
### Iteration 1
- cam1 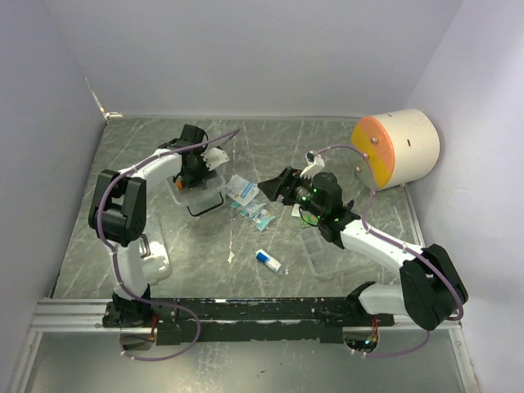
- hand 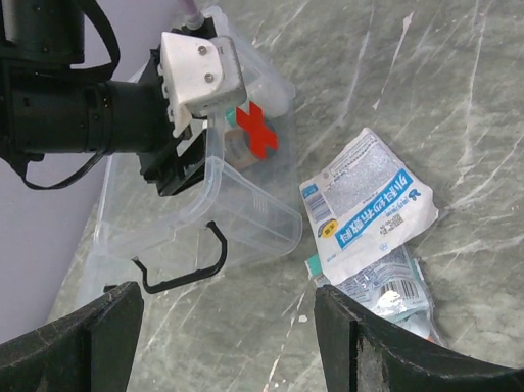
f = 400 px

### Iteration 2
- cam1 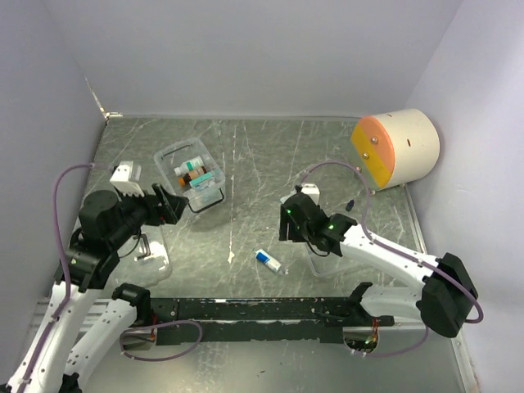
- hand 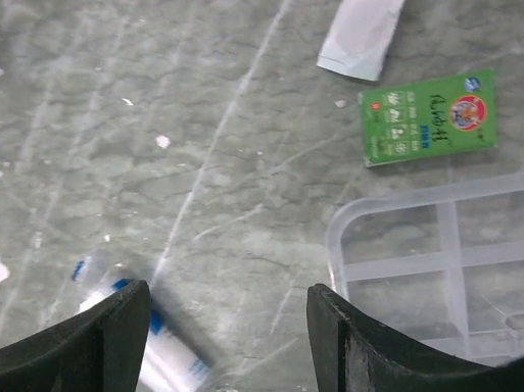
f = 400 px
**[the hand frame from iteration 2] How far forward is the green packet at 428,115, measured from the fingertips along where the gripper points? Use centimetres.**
7.6 centimeters

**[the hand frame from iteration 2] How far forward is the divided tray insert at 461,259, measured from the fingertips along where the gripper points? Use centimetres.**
4.3 centimeters

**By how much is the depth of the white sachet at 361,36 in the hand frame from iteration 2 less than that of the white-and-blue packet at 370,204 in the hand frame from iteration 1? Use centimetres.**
11.7 centimeters

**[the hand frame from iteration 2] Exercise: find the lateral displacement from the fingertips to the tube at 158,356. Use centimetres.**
left: 4.4 centimeters

